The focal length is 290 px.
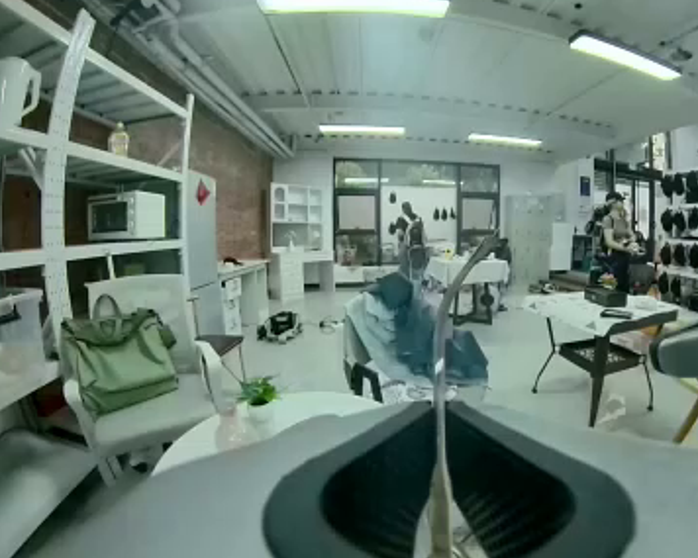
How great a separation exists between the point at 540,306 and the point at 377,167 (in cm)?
365.1

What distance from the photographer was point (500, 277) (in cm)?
272.2

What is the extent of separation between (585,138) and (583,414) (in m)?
4.08

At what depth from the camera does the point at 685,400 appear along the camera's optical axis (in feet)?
3.32

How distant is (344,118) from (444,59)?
195.9 centimetres

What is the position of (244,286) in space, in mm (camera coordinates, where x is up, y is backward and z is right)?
(-92, -3341, -1154)

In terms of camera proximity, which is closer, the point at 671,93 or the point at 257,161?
the point at 671,93

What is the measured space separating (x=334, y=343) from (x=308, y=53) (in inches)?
112.30

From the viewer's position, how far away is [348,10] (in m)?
1.50

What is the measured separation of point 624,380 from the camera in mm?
1432

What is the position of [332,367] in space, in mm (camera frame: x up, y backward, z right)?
(-684, -2329, -143)

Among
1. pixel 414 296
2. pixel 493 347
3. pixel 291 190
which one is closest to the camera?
pixel 414 296

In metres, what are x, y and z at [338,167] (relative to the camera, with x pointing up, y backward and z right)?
(1.769, -4.614, -0.221)

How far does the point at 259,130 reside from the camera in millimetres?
3860

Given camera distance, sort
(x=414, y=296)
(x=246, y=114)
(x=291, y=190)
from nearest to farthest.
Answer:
(x=414, y=296), (x=246, y=114), (x=291, y=190)

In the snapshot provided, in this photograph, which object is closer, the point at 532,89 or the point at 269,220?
the point at 532,89

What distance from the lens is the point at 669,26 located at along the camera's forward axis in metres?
0.93

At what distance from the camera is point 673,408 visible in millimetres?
1010

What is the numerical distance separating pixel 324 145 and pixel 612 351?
15.554 feet

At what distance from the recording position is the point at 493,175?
13.574ft

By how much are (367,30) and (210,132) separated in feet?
6.91

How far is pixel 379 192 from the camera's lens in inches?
177.76

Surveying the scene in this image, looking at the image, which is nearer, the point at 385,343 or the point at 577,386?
the point at 385,343
